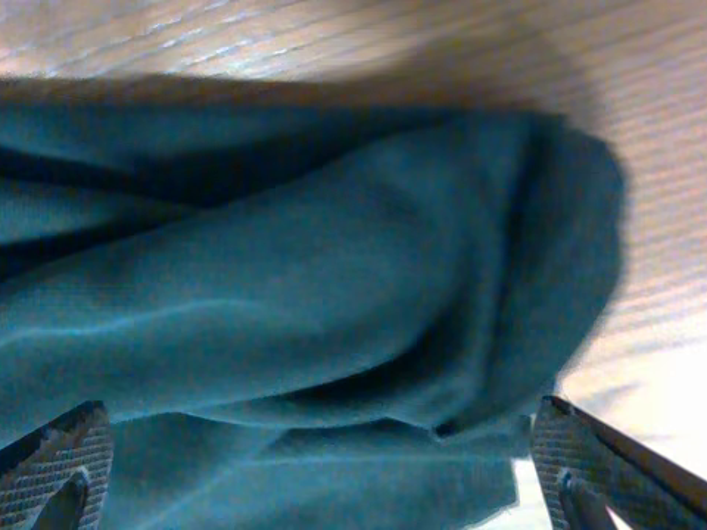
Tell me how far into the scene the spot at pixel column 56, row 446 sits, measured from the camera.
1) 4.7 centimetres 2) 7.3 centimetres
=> 2) 7.3 centimetres
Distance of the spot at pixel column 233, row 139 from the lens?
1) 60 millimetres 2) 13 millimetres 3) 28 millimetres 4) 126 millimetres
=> 4) 126 millimetres
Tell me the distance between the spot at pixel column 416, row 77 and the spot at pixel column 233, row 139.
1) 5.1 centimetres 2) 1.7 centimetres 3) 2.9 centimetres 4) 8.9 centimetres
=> 1) 5.1 centimetres
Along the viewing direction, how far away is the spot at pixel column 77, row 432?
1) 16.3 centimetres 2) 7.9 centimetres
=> 2) 7.9 centimetres
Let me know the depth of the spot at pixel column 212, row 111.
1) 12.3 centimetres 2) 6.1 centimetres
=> 1) 12.3 centimetres
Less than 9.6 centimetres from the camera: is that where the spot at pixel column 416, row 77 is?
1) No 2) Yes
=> 1) No
